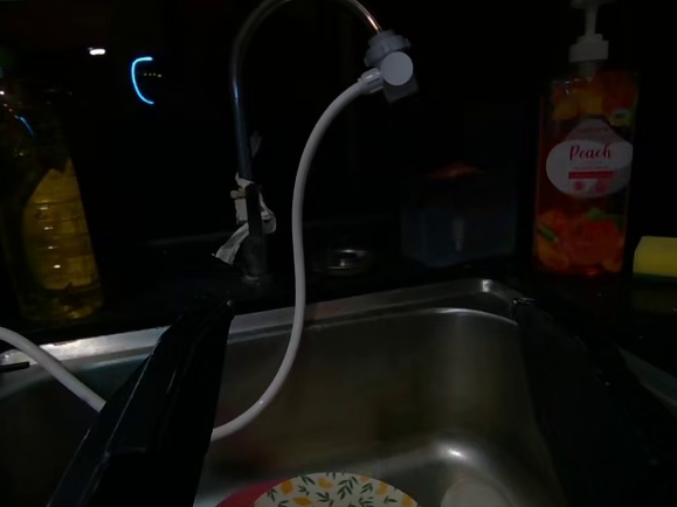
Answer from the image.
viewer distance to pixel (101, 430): 0.062 m
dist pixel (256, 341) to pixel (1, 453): 0.224 m
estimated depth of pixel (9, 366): 0.416 m
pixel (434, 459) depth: 0.508 m
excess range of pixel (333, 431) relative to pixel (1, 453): 0.122 m
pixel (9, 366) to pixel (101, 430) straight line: 0.447 m
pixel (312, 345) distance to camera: 0.481 m
